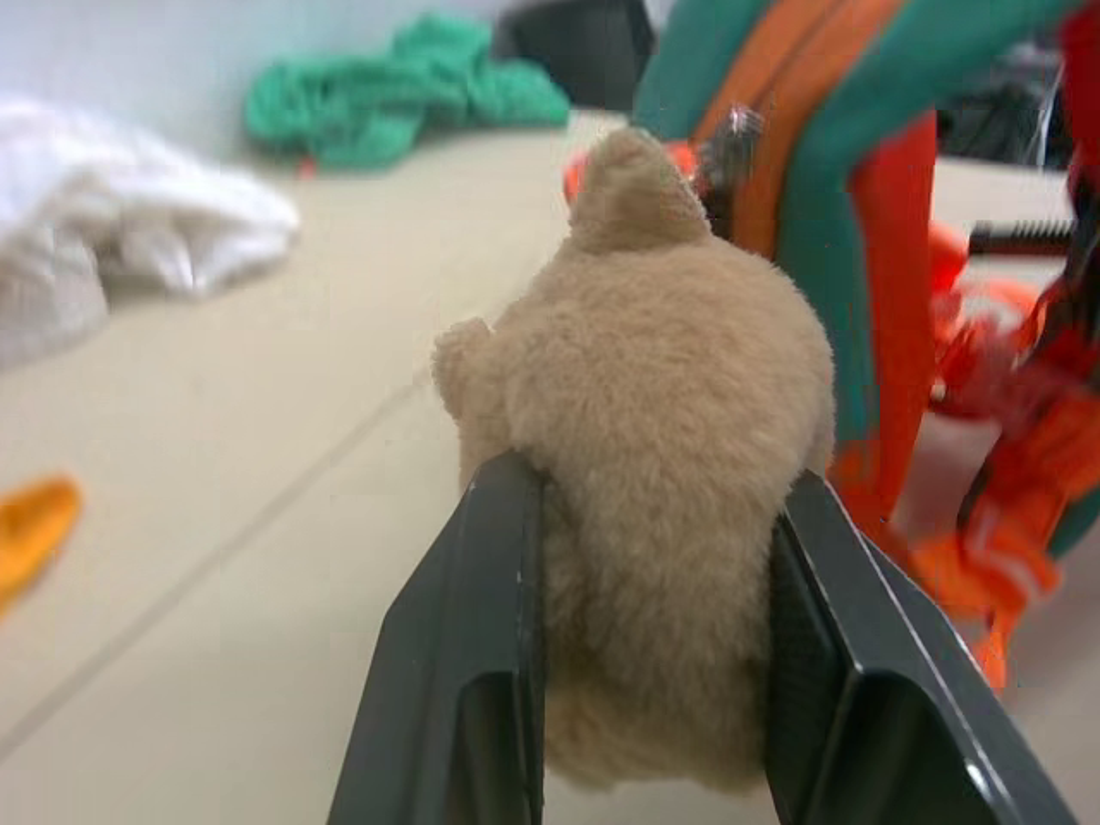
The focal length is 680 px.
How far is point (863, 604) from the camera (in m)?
0.06
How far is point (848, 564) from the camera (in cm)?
6.3
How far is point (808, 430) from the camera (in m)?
0.08
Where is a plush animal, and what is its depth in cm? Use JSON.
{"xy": [659, 370], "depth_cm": 7.6}
